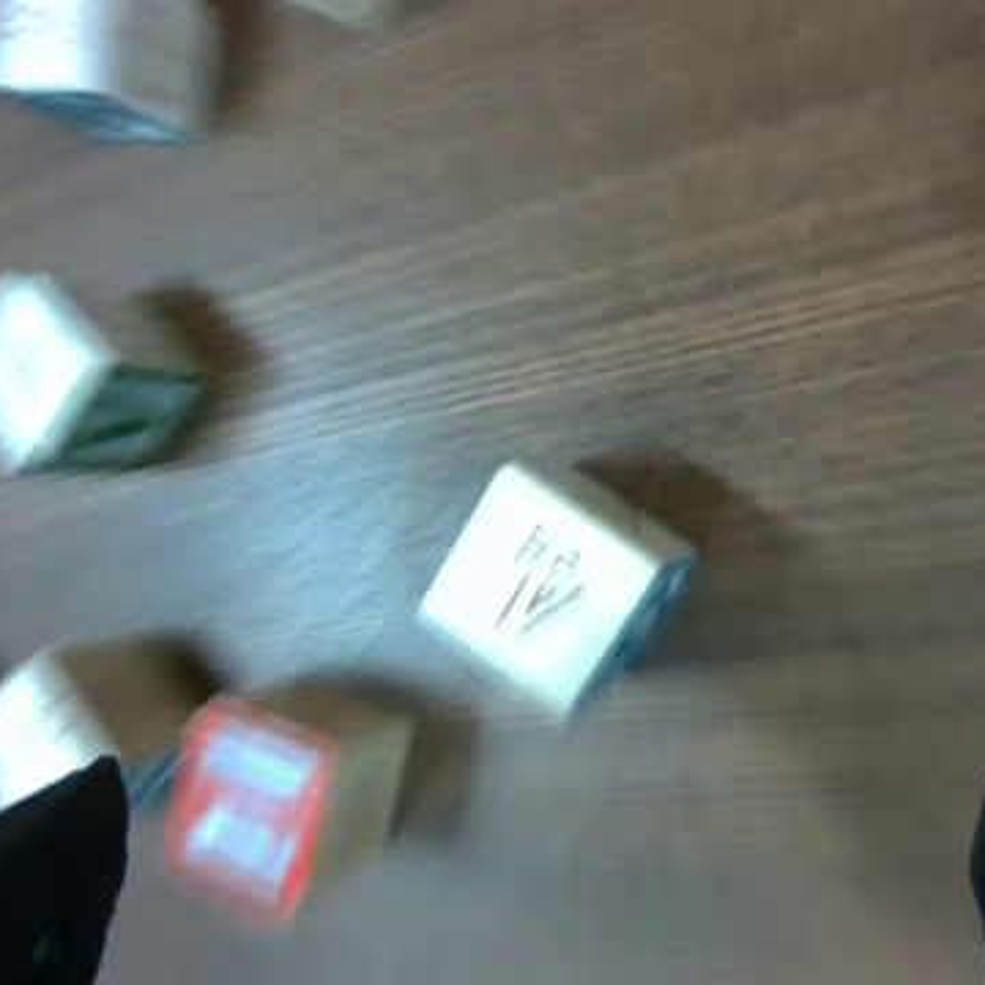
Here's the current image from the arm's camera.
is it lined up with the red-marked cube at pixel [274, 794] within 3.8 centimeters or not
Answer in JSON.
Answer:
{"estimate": false}
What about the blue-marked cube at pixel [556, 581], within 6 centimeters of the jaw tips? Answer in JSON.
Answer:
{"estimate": true}
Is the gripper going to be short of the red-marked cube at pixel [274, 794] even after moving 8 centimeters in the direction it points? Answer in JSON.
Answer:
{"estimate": false}
